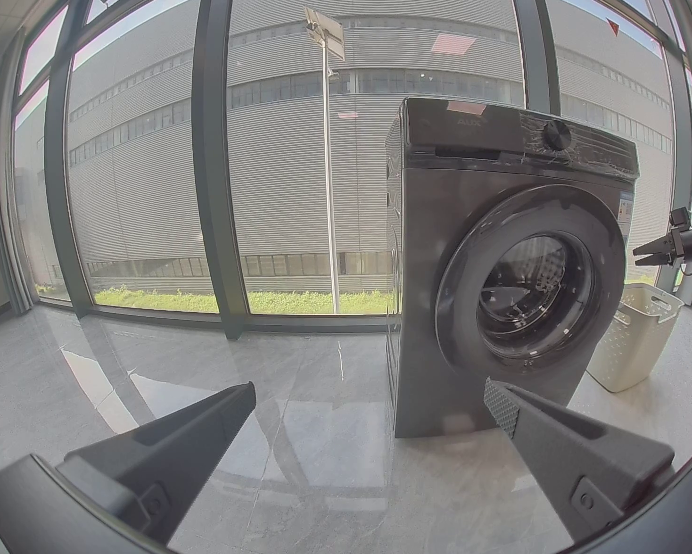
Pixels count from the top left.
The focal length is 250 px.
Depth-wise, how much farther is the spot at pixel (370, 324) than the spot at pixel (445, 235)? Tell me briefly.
75.4 cm farther.
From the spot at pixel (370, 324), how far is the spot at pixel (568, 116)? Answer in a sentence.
It's about 136.2 cm.
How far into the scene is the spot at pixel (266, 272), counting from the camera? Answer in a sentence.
Its depth is about 118.7 cm.
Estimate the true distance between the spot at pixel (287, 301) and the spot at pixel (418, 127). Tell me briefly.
Just about 104.7 cm.
